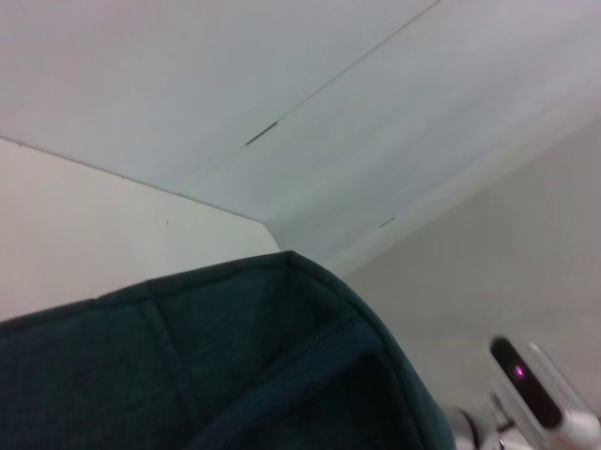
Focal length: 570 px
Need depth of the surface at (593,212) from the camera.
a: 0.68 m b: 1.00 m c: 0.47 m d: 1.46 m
d: 1.46 m
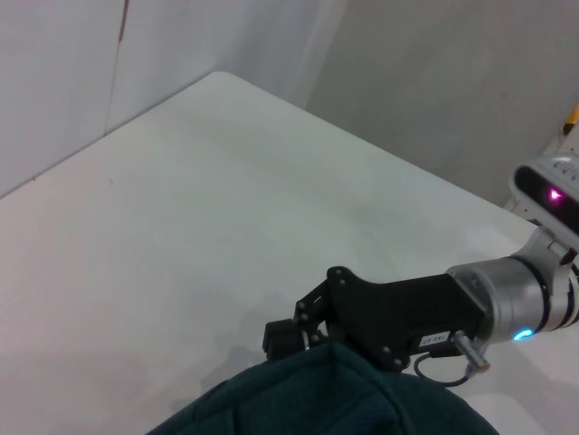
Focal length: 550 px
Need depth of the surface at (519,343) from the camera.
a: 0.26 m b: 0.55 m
b: 0.55 m
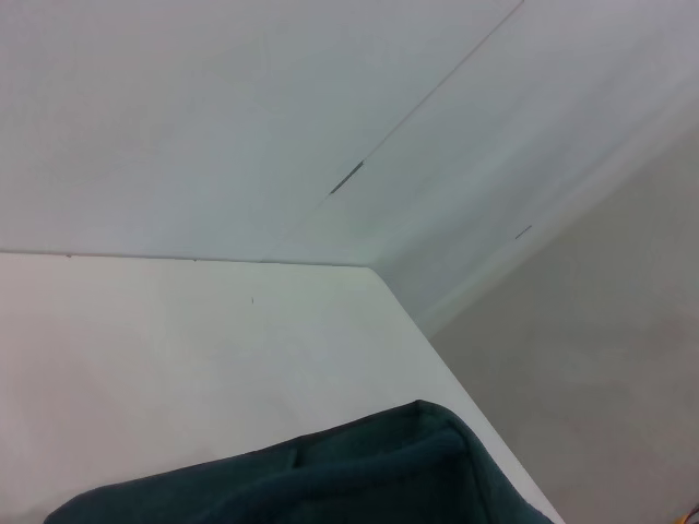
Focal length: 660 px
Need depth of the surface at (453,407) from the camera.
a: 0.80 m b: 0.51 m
a: 0.80 m
